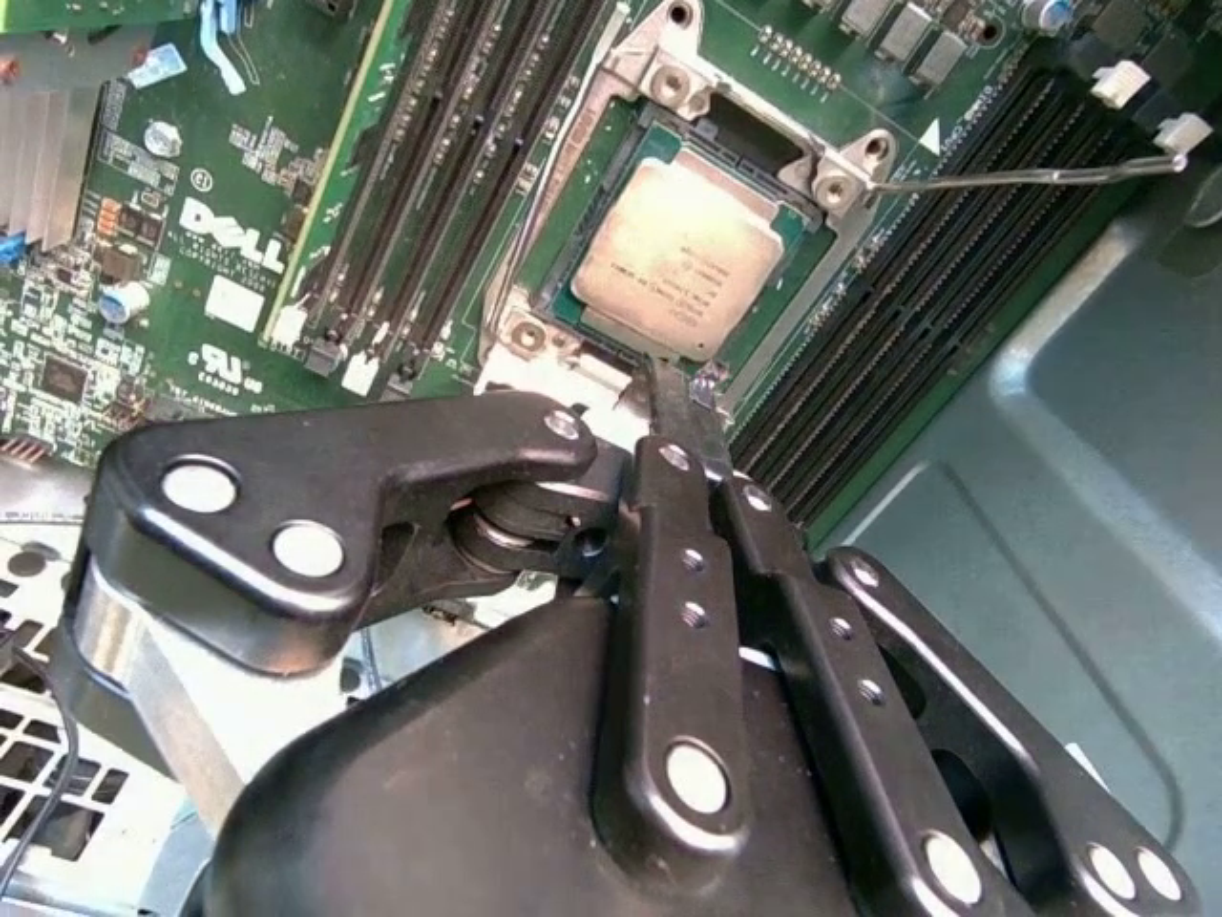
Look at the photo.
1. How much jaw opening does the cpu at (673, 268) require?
1.7 inches
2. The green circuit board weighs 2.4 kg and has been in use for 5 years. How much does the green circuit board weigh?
The green circuit board weighs 2.4 kg.
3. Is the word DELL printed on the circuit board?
Yes, DELL is printed on it in white.
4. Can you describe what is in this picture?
A black robotic gripper reaches over a green computer motherboard with an exposed processor in its socket and rows of long black slots on both sides.
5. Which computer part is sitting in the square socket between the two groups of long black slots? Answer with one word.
Processor
